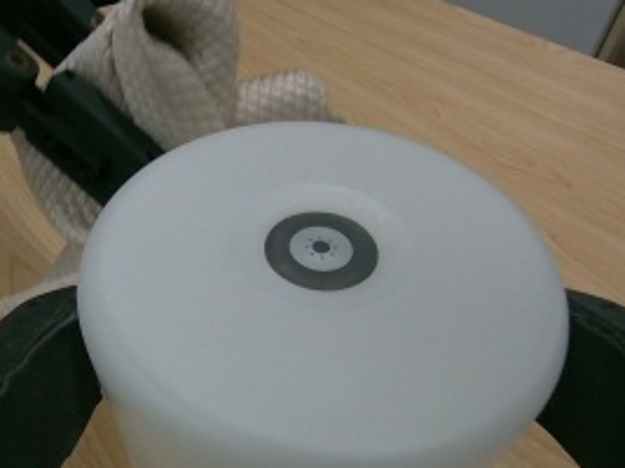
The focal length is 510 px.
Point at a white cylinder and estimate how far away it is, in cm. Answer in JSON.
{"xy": [321, 296], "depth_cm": 6.5}
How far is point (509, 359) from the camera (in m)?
0.060
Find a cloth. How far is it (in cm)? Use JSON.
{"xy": [158, 57], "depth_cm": 11.9}
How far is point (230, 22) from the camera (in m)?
0.127
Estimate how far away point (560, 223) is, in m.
0.277
